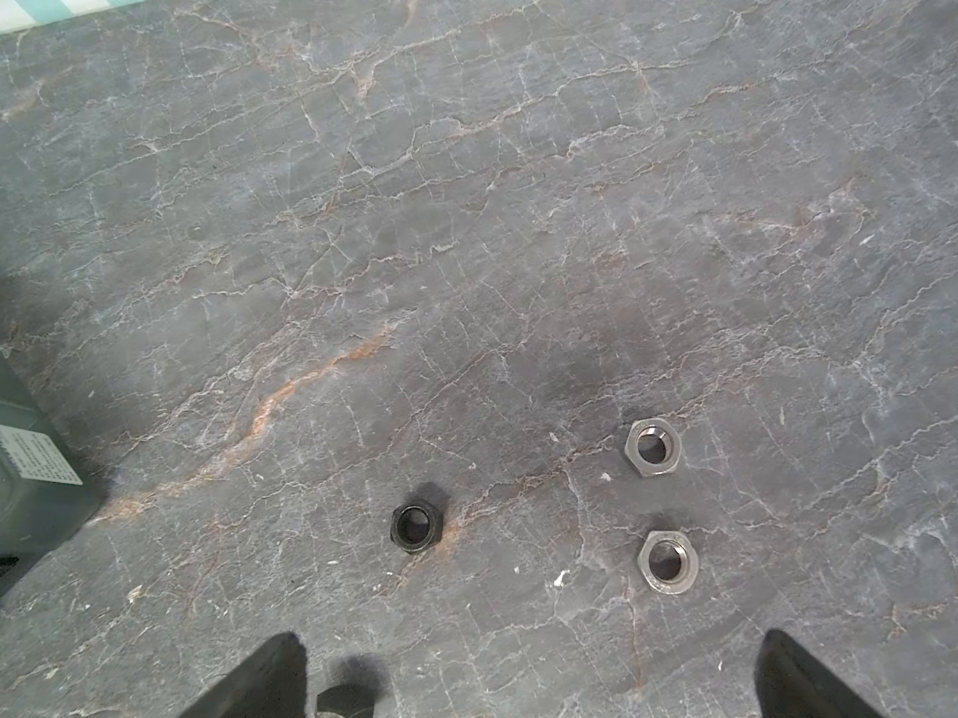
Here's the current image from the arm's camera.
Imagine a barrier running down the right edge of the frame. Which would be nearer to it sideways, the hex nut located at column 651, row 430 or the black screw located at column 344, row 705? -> the hex nut
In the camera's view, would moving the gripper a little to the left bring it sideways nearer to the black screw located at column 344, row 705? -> yes
